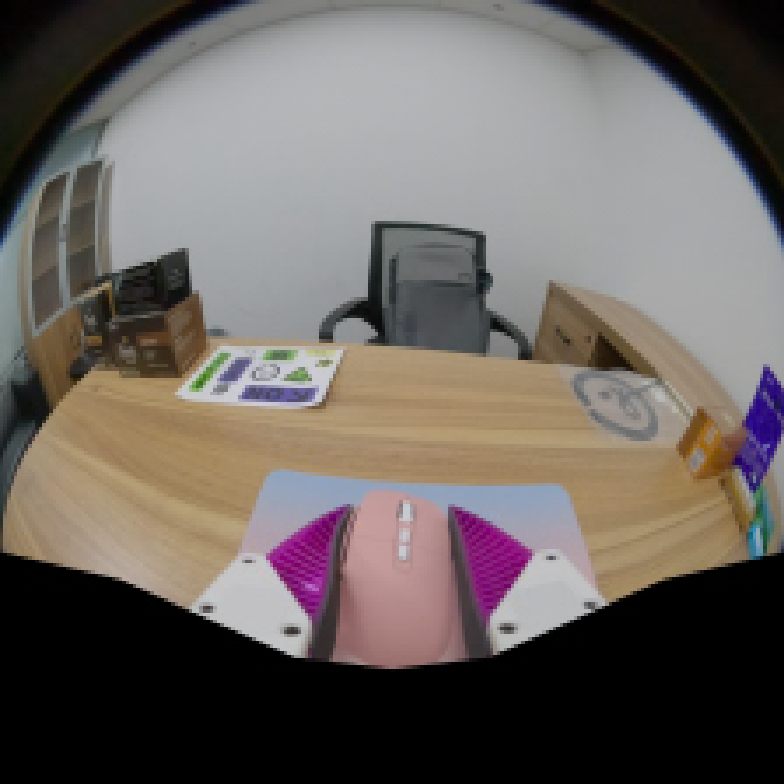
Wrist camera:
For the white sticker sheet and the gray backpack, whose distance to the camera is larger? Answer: the gray backpack
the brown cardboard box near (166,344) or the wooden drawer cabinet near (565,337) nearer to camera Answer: the brown cardboard box
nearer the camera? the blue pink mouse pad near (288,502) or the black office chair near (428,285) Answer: the blue pink mouse pad
